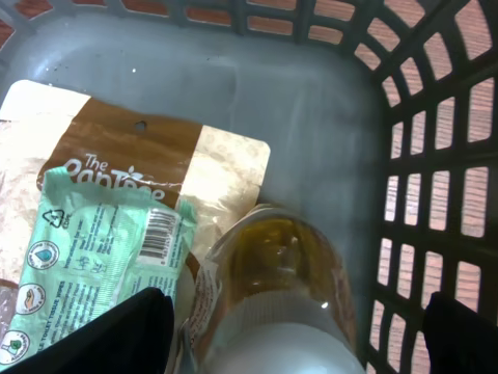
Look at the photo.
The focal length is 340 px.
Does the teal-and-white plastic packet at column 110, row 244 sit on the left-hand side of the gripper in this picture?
yes
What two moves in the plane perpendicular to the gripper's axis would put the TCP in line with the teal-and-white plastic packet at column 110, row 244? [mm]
89 millimeters left and 25 millimeters down
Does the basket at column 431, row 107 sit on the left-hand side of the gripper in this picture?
no
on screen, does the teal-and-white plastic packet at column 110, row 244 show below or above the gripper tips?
above
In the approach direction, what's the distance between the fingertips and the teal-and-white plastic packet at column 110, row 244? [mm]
64 millimeters
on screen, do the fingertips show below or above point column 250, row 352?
above
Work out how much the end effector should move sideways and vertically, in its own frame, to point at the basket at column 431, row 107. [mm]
67 millimeters right and 35 millimeters up
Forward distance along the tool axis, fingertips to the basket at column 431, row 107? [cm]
9.3 centimeters
